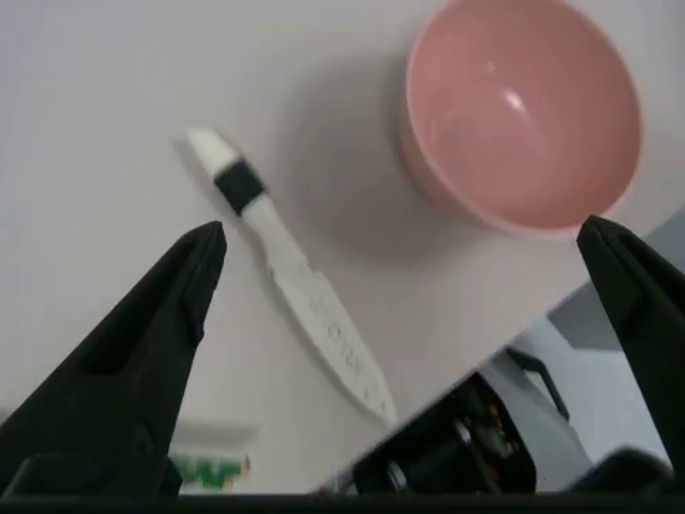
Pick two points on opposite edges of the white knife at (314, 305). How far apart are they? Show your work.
Physical span ~ 21.6 cm
Endpoints: (200, 129), (392, 424)
Span in the image = sqrt((392 - 200)**2 + (424 - 129)**2) = 352 px
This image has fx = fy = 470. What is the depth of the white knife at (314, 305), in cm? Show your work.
Distance = focal length * physical span / span in the image = 470 * 21.6 / 352 = 28.8 cm
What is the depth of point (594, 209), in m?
0.274
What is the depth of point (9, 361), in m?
0.253
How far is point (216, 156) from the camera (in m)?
0.282
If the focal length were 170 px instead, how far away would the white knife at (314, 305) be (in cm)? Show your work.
Distance = focal length * physical span / span in the image = 170 * 21.6 / 352 = 10.4 cm
